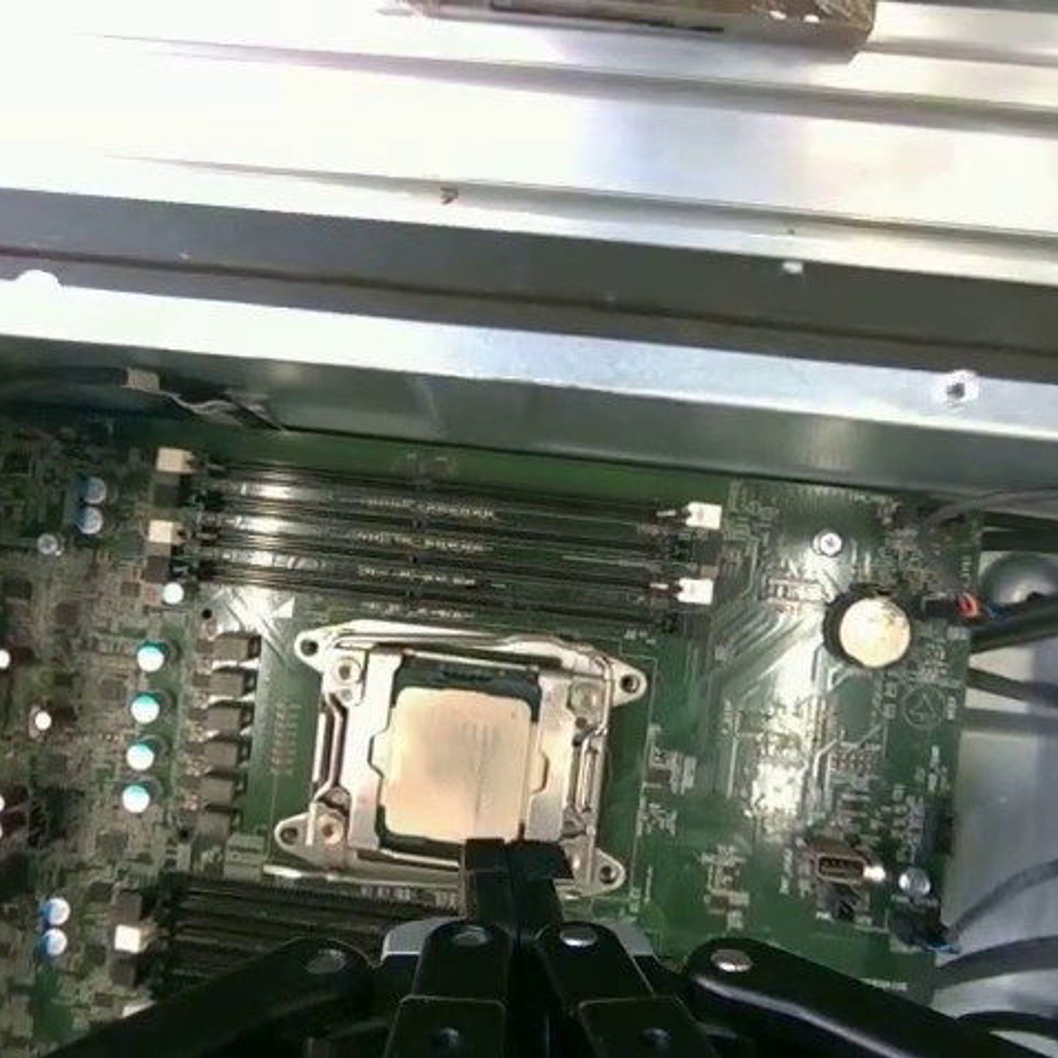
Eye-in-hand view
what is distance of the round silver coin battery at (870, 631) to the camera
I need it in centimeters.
24.8cm.
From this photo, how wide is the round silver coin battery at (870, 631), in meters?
0.024m.
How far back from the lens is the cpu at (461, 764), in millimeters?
251mm.
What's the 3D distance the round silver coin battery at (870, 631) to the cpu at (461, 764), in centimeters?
12.3cm.
